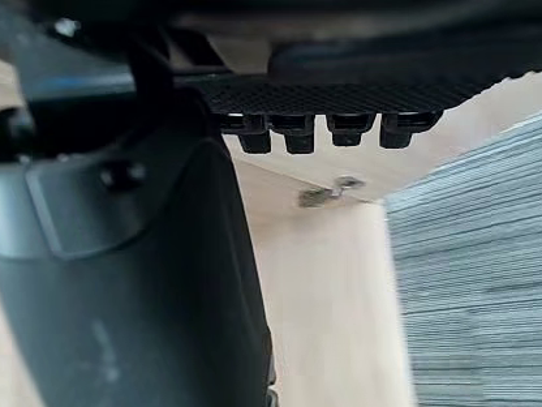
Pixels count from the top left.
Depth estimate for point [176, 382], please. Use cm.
roughly 6 centimeters
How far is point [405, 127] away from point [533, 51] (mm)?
roughly 65 millimeters
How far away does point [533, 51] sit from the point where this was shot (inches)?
roughly 2 inches
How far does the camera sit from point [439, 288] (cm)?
roughly 62 centimeters
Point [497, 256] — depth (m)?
roughly 0.56 meters
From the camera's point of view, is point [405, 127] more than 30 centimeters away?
no
